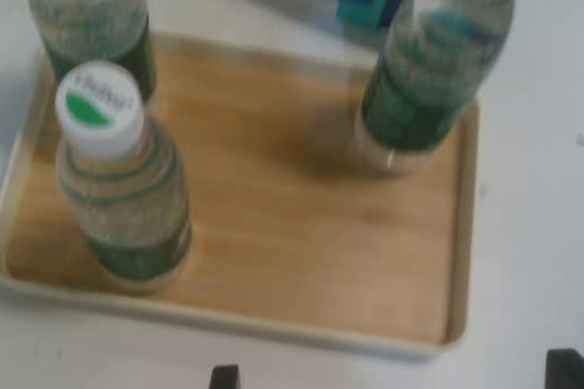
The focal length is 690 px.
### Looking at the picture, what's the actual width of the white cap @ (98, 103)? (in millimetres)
32 mm or so.

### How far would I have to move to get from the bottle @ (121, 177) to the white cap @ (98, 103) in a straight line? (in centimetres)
Looks like 4.0 cm.

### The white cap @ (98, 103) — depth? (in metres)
0.263 m from the camera.

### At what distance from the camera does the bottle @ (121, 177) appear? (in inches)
The bottle @ (121, 177) sits about 11.6 in away.

